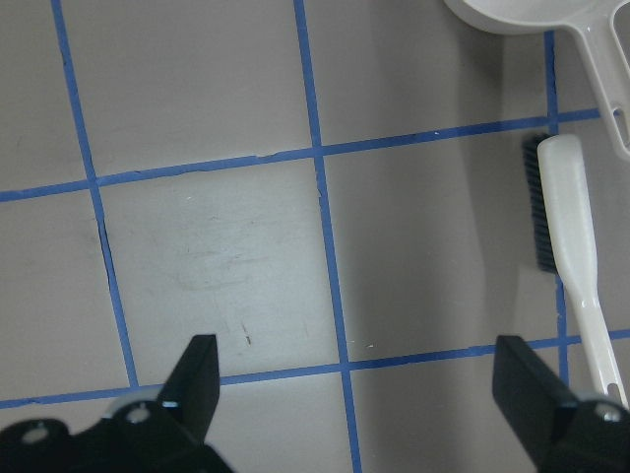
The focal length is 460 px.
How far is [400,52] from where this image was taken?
45.4 cm

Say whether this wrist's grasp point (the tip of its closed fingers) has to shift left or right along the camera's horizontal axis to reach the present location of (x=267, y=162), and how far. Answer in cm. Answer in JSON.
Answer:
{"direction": "left", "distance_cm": 6.9}

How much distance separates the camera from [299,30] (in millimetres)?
452

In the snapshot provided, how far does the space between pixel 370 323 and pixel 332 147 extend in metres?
0.193

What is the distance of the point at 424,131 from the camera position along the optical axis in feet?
1.529

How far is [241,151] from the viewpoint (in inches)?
18.61

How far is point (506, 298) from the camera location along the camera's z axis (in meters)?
0.493

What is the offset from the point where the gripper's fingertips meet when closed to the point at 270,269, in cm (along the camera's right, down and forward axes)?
(-6.8, -0.2, 33.4)

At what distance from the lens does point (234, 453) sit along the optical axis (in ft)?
1.739

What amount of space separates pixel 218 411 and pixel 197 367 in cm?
44.1

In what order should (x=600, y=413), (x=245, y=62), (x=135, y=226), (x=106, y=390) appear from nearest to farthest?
(x=600, y=413) → (x=245, y=62) → (x=135, y=226) → (x=106, y=390)

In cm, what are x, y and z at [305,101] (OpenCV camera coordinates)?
(-1.8, -13.5, 46.3)

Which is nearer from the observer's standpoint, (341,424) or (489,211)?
(489,211)

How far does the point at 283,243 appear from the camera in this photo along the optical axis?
48.8cm

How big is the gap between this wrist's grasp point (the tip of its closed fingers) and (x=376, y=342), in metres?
0.357

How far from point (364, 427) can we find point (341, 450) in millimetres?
40

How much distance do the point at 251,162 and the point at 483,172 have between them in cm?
23.9

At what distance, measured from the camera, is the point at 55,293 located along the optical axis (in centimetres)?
50.1

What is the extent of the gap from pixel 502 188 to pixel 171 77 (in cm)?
35.5

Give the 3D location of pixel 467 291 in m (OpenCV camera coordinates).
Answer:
(0.154, 0.060, 0.493)

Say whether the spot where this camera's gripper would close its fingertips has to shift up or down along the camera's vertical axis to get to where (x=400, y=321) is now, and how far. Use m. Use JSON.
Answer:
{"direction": "down", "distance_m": 0.055}

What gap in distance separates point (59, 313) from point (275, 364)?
0.799 ft

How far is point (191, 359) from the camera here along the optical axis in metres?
0.126

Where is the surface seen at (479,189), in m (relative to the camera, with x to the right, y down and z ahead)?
(0.162, -0.047, 0.475)

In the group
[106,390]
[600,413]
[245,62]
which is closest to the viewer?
[600,413]

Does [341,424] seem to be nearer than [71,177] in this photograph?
No

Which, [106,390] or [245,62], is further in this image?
[106,390]
